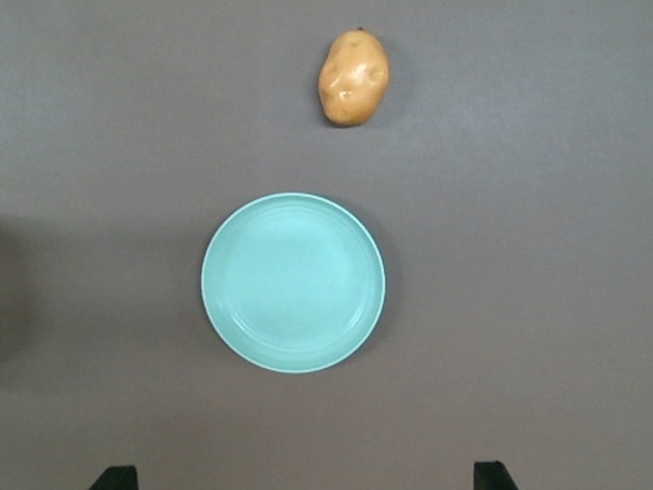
Suppose the pale green plate near (293, 284) gets the label 'larger item' and the orange-brown potato gets 'smaller item'. Is that labeling mistaken?
Answer: No
Suppose the right arm holds the pale green plate near (293, 284) and the left arm holds the orange-brown potato, each across its width. Which arm has its fingers closer together, left arm or right arm?
Answer: Left arm
